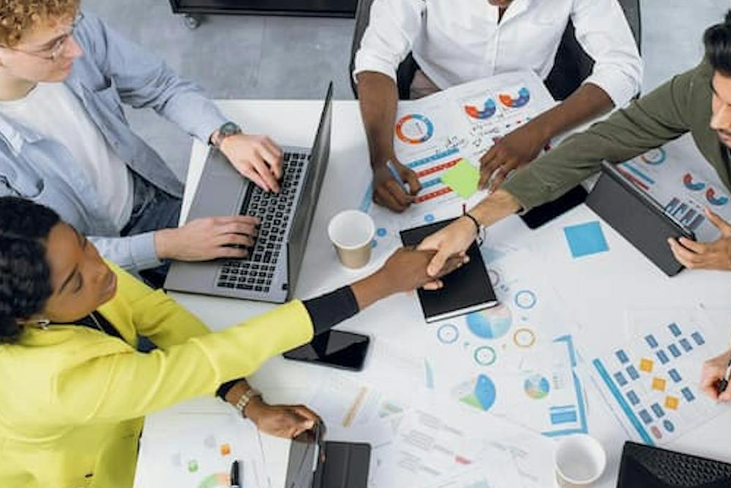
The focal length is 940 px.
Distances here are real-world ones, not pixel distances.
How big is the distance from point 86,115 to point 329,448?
3.21 feet

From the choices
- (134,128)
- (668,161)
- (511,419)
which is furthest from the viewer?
(134,128)

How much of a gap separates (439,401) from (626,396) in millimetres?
359

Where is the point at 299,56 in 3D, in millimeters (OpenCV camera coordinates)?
(-237, -694, 3543)

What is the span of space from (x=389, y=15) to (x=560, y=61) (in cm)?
53

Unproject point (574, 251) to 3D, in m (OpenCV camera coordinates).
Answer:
(0.45, 0.02, 1.98)

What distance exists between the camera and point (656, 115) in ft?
6.56

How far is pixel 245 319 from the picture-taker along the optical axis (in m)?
1.96

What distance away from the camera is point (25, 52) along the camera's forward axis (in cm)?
191

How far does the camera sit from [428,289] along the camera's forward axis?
1.93 metres

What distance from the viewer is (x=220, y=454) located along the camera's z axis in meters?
1.78

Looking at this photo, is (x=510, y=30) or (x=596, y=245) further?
(x=510, y=30)

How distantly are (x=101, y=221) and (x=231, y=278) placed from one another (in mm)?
449

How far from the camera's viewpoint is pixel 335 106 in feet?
7.41

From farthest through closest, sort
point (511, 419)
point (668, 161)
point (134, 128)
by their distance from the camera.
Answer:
point (134, 128) > point (668, 161) > point (511, 419)

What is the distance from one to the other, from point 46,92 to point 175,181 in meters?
0.49

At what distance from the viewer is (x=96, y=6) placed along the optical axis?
3746 millimetres

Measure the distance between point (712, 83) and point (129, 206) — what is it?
141cm

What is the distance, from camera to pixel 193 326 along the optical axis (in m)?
1.90

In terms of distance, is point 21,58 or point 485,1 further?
point 485,1

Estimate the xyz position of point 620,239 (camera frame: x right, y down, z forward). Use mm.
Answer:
(549, -9, 1980)

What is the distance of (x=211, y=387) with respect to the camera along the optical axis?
1.71 meters

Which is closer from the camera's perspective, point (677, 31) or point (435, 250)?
point (435, 250)
